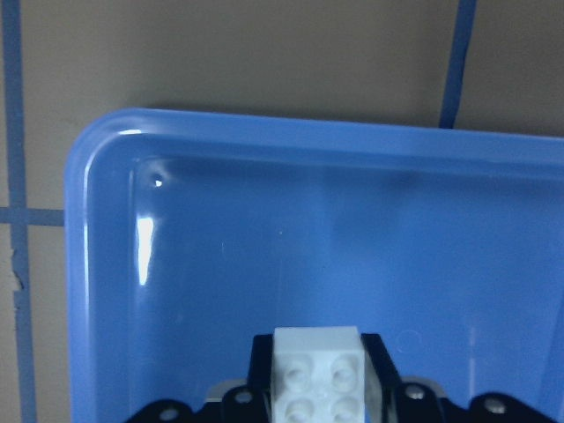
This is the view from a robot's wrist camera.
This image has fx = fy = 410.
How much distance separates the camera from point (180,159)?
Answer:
It's roughly 22.9 cm from the lens.
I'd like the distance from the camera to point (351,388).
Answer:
14.2 cm from the camera.
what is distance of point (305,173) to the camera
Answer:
Roughly 23.4 cm.
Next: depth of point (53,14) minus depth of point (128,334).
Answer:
Around -3.7 cm, I think.
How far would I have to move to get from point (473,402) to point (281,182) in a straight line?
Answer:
My estimate is 15.3 cm.
